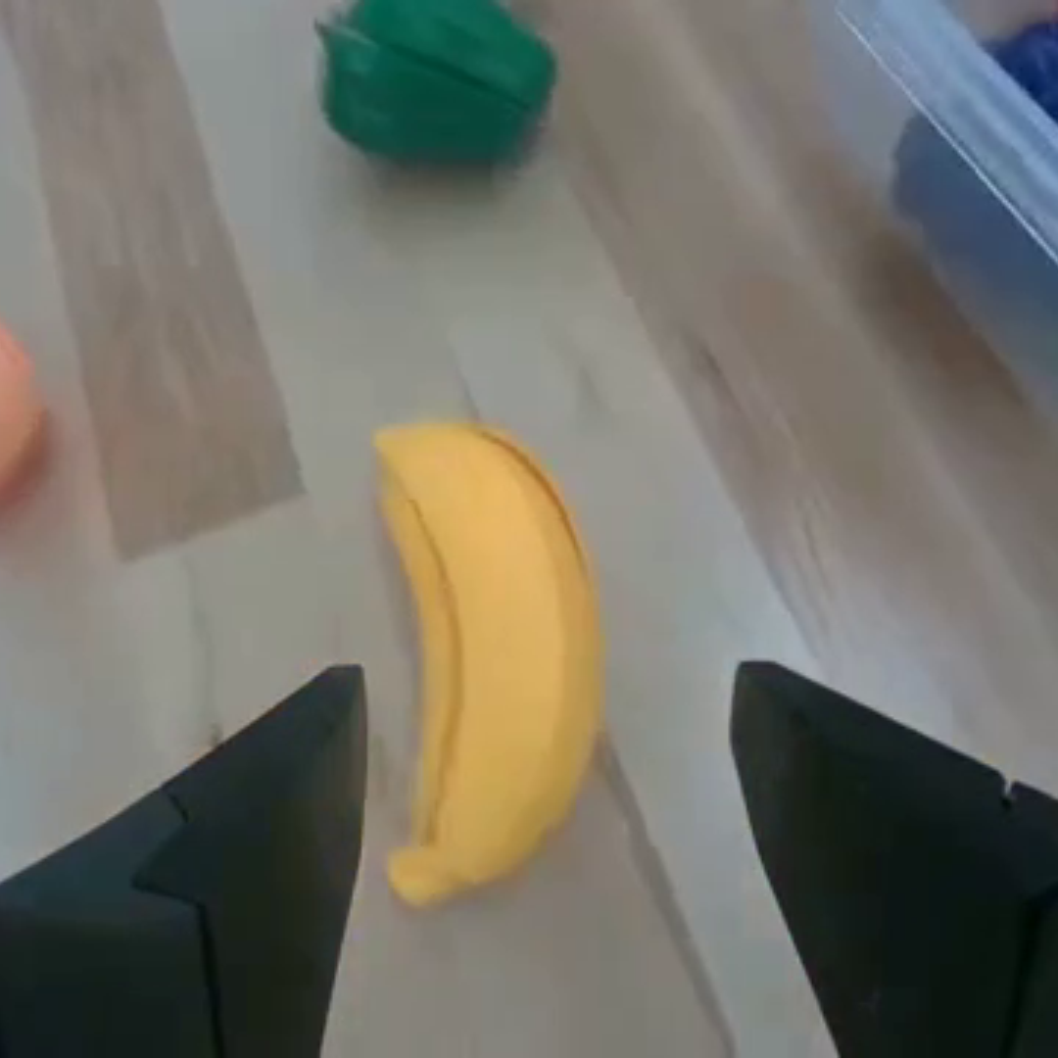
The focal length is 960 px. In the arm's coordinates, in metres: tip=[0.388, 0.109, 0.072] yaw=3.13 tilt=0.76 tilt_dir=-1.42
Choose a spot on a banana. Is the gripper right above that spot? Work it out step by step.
Banana: at (489, 542)
Where the gripper would land: (577, 773)
Gap right in the picture ≈ -0.014 m
Gap up in the picture ≈ 0.042 m
Picture right, in the arm's axes = (cos(yaw), sin(yaw)) = (cos(3.13), sin(3.13)) = (-1.000, 0.012)
Picture up, in the arm's axes = (-sin(yaw), cos(yaw)) = (-0.012, -1.000)
Move = gap right × picture right + gap up × picture up = -0.014 × (-1.000, 0.012) + 0.042 × (-0.012, -1.000) = (0.013, -0.042) m
Goal = tip + move = (0.388, 0.109) + (0.013, -0.042) = (0.401, 0.067) m
Length of the move = √(0.013² + (-0.042)²) = 0.044 m
Lined up (within 0.02 m)? 0.044 ≥ 0.02, so no
